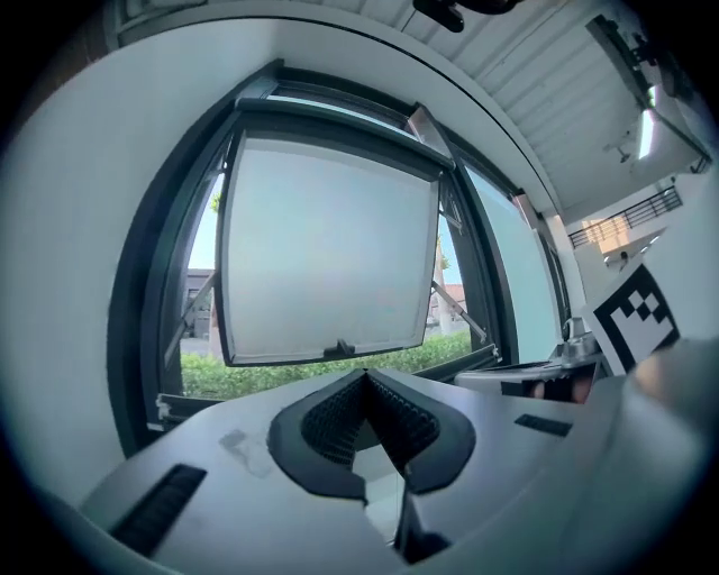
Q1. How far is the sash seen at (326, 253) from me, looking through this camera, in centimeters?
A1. 55.3 centimeters.

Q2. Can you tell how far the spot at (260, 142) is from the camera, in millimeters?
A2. 399 millimeters.

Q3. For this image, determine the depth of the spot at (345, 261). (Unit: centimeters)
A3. 58.3 centimeters.

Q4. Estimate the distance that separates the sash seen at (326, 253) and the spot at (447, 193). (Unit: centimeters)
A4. 55.2 centimeters.

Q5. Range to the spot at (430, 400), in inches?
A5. 2.7 inches.

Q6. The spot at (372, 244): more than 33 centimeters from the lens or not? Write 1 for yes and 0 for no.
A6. 1

